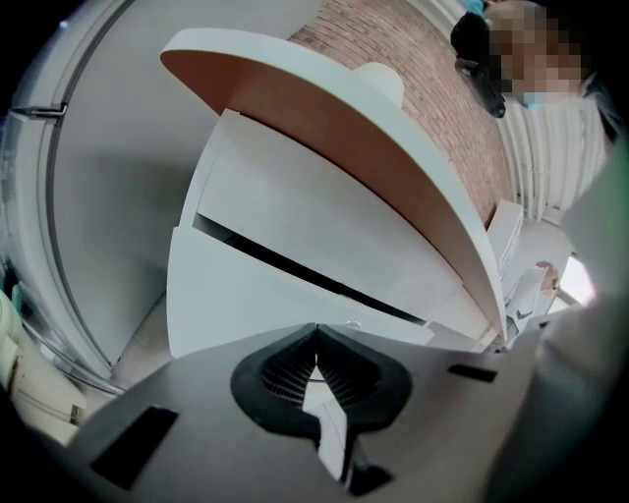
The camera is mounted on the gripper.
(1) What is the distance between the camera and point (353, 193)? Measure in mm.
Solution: Roughly 104 millimetres.
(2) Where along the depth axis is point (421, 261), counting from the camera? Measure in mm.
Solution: I'd estimate 134 millimetres.
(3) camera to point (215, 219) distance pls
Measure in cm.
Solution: The depth is 10.2 centimetres.
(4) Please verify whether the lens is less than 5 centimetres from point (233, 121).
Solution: No
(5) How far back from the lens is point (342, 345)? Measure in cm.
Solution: Around 7.6 centimetres.
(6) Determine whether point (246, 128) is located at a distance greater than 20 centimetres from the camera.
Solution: No
